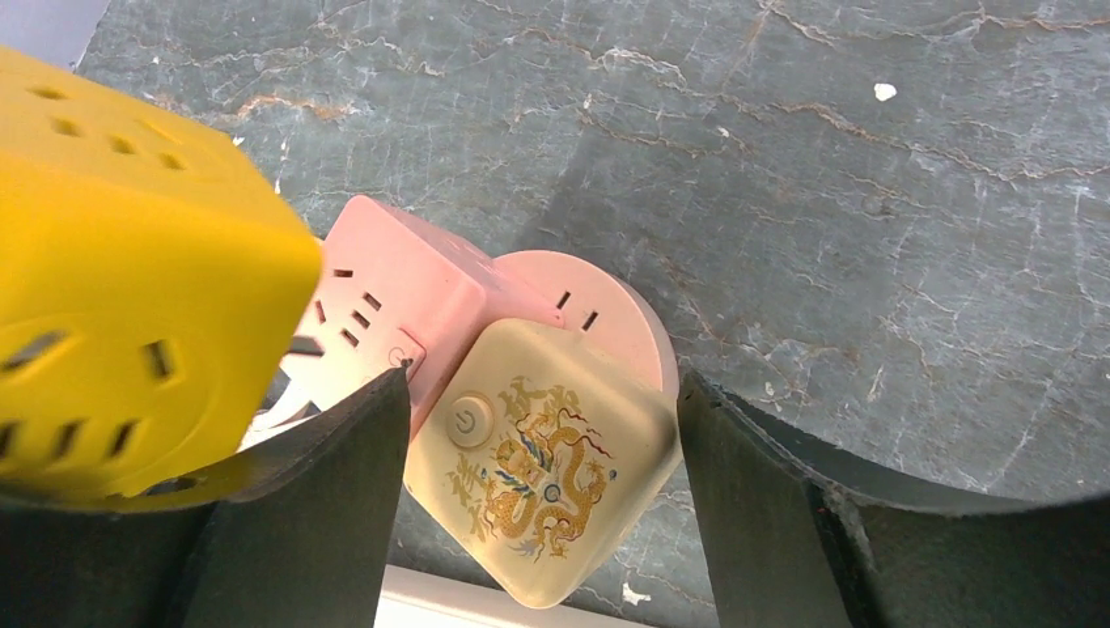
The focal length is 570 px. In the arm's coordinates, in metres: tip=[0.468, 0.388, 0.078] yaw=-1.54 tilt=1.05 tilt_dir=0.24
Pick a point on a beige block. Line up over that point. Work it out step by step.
Beige block: at (542, 491)
Spot straight below the gripper: (546, 379)
Offset right in the image: about 0.003 m
Offset up in the image: about -0.026 m
Image right, in the arm's axes = (cos(yaw), sin(yaw)) = (cos(-1.54), sin(-1.54)) = (0.031, -1.000)
Image up, in the arm's axes = (-sin(yaw), cos(yaw)) = (1.000, 0.031)
Move = offset right * image right + offset up * image up = 0.003 * (0.031, -1.000) + (-0.026) * (1.000, 0.031) = (-0.026, -0.004) m
New position = tip + move = (0.468, 0.388) + (-0.026, -0.004) = (0.442, 0.384) m
Length of the move = sqrt((-0.026)^2 + (-0.004)^2) = 0.026 m
Lined up before the move (within 0.02 m)? 0.026 >= 0.02, so no
